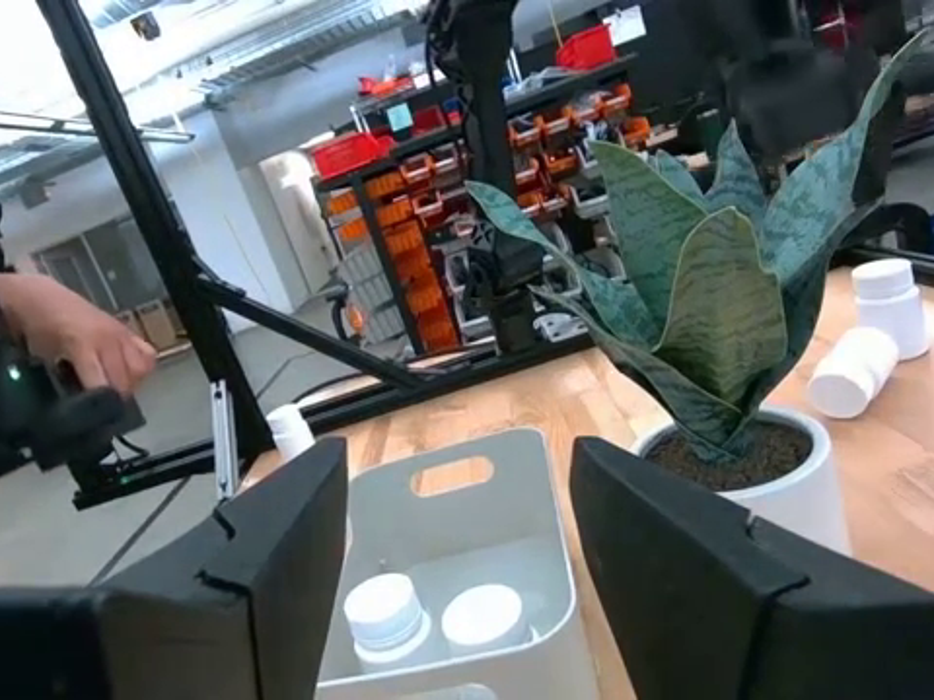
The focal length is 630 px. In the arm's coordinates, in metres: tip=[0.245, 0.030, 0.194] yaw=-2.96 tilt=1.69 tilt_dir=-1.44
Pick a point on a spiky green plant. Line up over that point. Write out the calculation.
Spiky green plant: at (701, 323)
Where the gripper would land: below the image
Error right in the image ≈ 0.102 m
Error up in the image ≈ 0.141 m
Image right, in the arm's axes = (cos(yaw), sin(yaw)) = (cos(-2.96), sin(-2.96)) = (-0.984, -0.181)
Image up, in the arm's axes = (-sin(yaw), cos(yaw)) = (0.181, -0.984)
Move = error right · image right + error up · image up = 0.102 · (-0.984, -0.181) + 0.141 · (0.181, -0.984) = (-0.075, -0.157) m
Target = tip + move = (0.245, 0.030) + (-0.075, -0.157) = (0.170, -0.127) m
Distance to move = √((-0.075)² + (-0.157)²) = 0.174 m
Already lined up (within 0.02 m)? 0.174 ≥ 0.02, so no
